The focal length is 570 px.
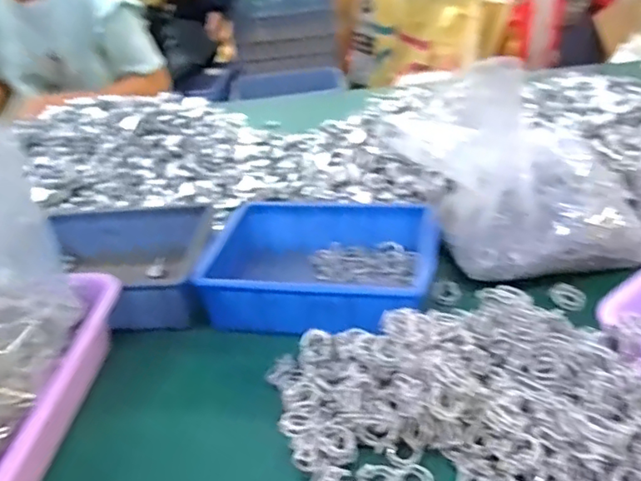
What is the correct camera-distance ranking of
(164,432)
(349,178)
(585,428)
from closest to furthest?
(585,428) < (164,432) < (349,178)

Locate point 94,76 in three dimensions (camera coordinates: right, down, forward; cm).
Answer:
(-49.6, -35.9, 127.0)

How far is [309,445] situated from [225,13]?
2609mm

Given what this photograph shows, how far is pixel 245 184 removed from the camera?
0.903m

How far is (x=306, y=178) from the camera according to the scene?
85.7 cm

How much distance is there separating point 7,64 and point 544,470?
4.677 feet

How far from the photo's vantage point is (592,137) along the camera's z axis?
77.1 cm

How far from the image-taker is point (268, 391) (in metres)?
0.560

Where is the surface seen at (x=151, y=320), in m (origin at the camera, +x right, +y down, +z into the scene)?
(-0.181, 0.086, 0.609)

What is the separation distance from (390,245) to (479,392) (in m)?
0.280

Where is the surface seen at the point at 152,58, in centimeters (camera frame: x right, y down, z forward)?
(-38.3, -41.4, 132.4)

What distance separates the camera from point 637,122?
78.2 cm

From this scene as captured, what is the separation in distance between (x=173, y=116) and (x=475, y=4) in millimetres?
1637

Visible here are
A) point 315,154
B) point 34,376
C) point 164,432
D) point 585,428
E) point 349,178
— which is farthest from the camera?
point 315,154

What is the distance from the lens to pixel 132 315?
0.595m

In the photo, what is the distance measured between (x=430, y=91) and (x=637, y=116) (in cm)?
32.5

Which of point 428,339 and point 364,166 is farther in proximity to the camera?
point 364,166

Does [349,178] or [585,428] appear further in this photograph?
[349,178]

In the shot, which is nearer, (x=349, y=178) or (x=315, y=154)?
(x=349, y=178)

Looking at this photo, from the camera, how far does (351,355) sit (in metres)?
0.502

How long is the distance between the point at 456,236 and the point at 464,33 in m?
1.832

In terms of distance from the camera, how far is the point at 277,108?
1310 mm

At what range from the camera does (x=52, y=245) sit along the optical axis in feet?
2.589
